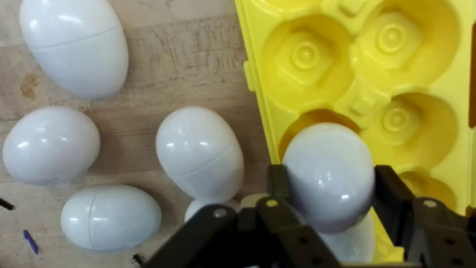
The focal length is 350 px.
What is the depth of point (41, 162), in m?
0.197
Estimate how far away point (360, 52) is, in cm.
17.6
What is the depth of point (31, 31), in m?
0.163
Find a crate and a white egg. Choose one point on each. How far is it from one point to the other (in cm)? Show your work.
Crate: pixel (360, 66), depth ≈ 17.2 cm
White egg: pixel (329, 158), depth ≈ 15.4 cm
Difference in the image plane ≈ 4.9 cm
Depth difference = 17.2 - 15.4 = 1.8 cm
Distance = √(difference in the image plane² + depth difference²) = √(4.9² + 1.8²) = 5.2 cm
